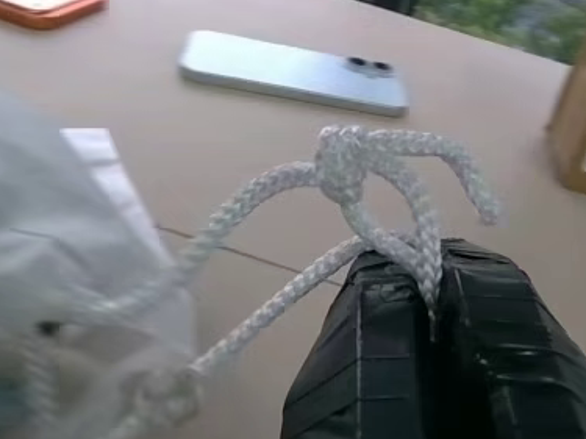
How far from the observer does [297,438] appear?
2.43 inches

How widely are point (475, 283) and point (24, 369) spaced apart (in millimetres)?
88

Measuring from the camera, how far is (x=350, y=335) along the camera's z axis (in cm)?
6.9

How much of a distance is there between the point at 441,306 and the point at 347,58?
0.375 m

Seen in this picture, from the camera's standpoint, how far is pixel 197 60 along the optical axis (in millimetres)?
375

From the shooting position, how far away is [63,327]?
125 mm

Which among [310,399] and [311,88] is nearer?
[310,399]

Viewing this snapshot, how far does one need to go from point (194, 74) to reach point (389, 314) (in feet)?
1.040

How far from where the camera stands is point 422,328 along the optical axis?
0.237 ft

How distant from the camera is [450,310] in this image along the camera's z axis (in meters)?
0.072

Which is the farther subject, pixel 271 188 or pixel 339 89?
pixel 339 89

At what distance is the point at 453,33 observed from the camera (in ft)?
1.869

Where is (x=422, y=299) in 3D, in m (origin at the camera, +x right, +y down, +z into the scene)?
(0.016, 0.010, 0.077)

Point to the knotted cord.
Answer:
(357,169)

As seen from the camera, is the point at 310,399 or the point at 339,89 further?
the point at 339,89

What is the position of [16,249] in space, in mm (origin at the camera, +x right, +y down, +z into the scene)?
(-53, 6, 125)

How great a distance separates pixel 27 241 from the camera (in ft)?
0.418

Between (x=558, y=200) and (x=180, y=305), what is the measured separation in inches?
10.40
